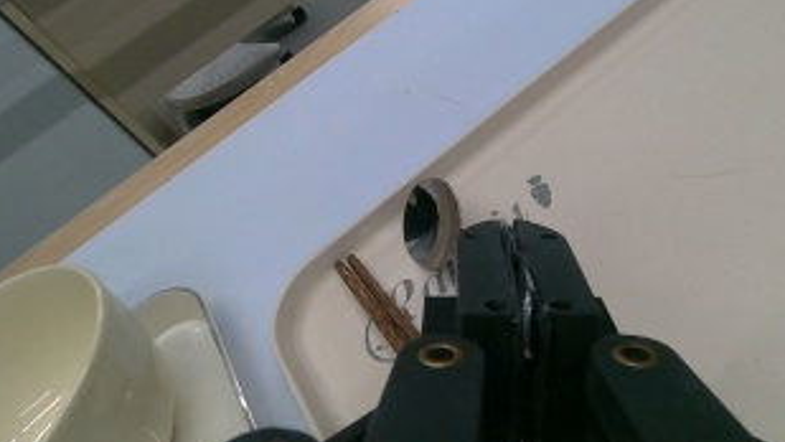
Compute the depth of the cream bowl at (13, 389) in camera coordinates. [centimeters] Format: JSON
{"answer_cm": 23.3}
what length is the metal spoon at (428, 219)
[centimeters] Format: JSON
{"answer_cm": 3.7}
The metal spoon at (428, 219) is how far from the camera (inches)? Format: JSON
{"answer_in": 8.8}
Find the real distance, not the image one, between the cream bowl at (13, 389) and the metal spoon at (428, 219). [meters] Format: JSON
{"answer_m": 0.192}
